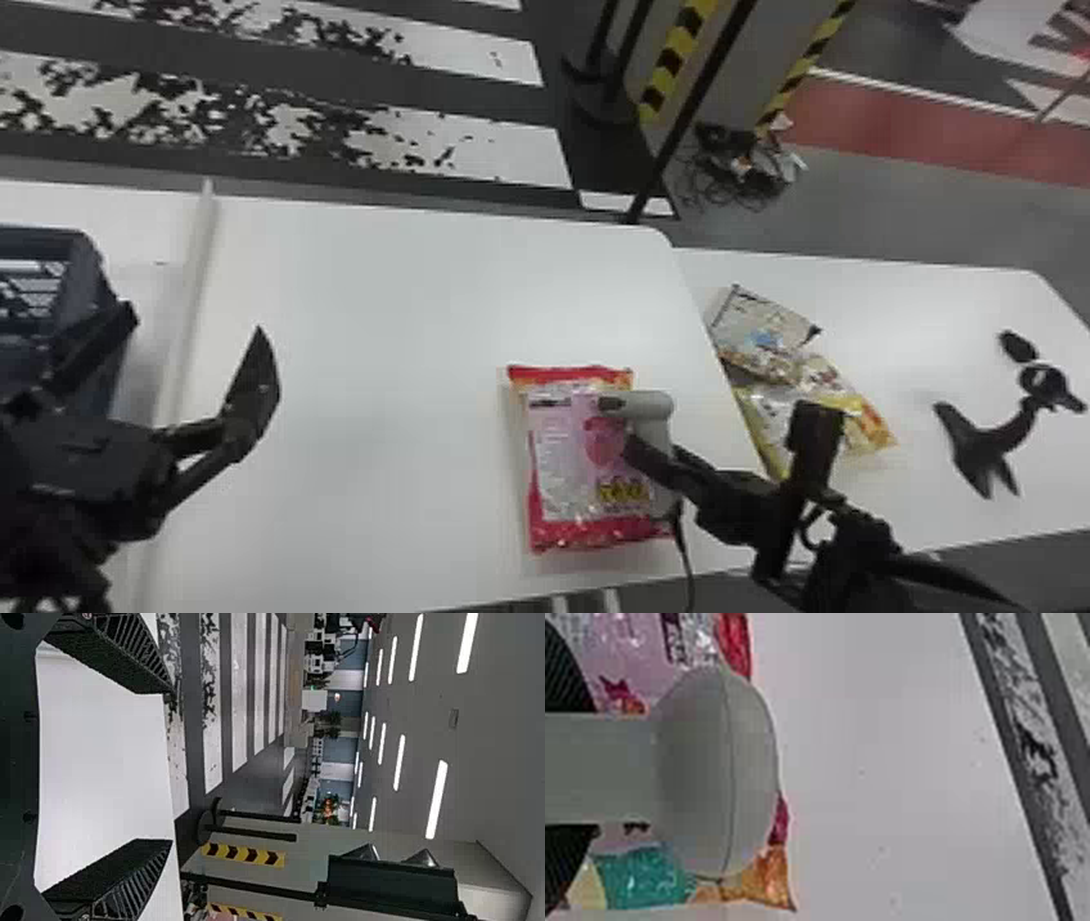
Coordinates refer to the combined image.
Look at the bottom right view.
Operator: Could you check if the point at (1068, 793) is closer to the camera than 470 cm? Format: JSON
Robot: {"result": true}
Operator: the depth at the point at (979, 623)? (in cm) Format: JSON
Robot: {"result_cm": 265.2}
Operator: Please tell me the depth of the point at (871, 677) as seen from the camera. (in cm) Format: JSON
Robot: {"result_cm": 48.0}
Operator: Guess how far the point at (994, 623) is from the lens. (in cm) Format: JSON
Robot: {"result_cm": 275.3}
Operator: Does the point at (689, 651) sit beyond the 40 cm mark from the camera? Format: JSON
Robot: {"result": false}
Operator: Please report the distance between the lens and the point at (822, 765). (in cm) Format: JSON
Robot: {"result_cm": 40.1}
